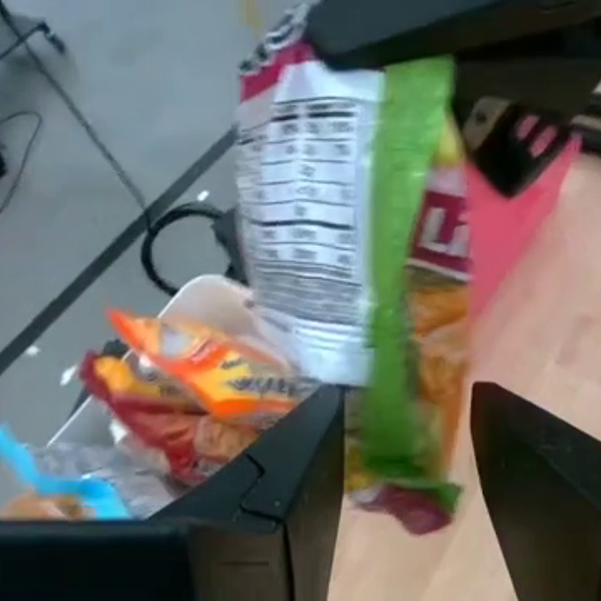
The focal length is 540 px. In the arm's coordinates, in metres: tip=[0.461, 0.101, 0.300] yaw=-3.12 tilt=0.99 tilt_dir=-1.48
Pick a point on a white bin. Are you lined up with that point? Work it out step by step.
White bin: at (207, 309)
Going straight down, the gripper lands at: (403, 400)
Error right in the image ≈ -0.158 m
Error up in the image ≈ 0.209 m
Image right, in the arm's axes = (cos(yaw), sin(yaw)) = (cos(-3.12), sin(-3.12)) = (-1.000, -0.022)
Image up, in the arm's axes = (-sin(yaw), cos(yaw)) = (0.022, -1.000)
Move = error right · image right + error up · image up = -0.158 · (-1.000, -0.022) + 0.209 · (0.022, -1.000) = (0.163, -0.206) m
Target = tip + move = (0.461, 0.101) + (0.163, -0.206) = (0.624, -0.105) m
Length of the move = √(0.163² + (-0.206)²) = 0.263 m
Lined up (within 0.02 m)? 0.263 ≥ 0.02, so no
